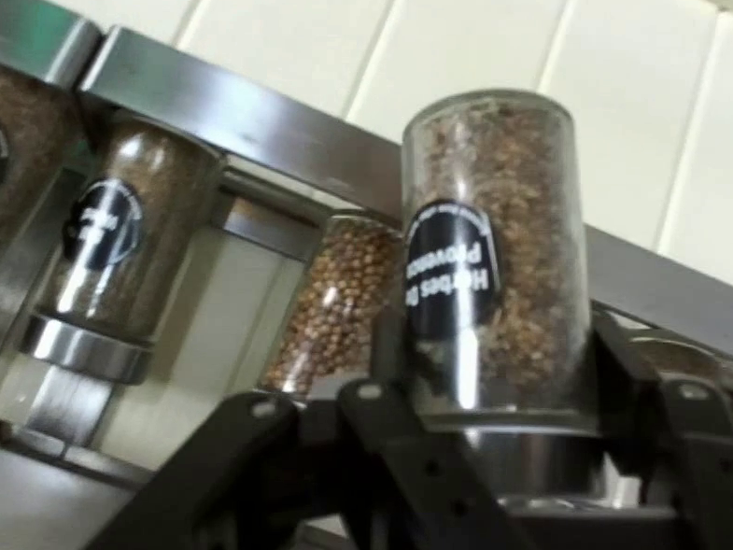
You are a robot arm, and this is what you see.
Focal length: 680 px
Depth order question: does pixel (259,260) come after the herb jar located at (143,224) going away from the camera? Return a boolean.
true
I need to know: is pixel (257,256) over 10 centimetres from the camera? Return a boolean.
true
